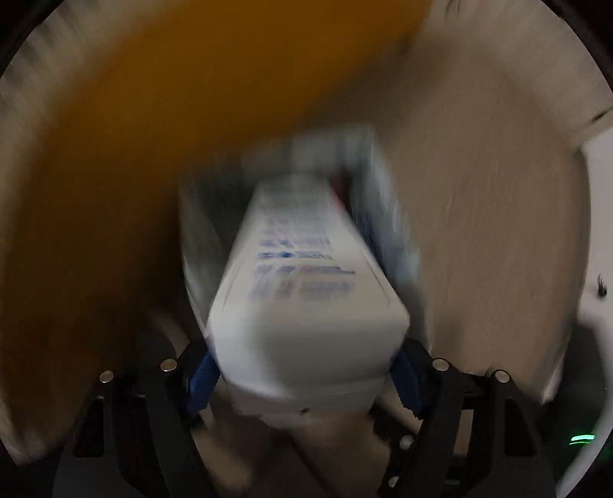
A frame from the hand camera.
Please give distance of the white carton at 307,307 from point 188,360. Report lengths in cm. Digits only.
5.4
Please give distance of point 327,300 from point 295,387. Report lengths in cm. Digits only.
4.4
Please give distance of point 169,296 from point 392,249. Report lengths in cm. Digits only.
36.5
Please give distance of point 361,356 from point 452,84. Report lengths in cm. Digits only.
75.9
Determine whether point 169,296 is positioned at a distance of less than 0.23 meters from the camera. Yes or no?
no
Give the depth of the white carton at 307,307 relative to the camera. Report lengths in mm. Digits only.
88
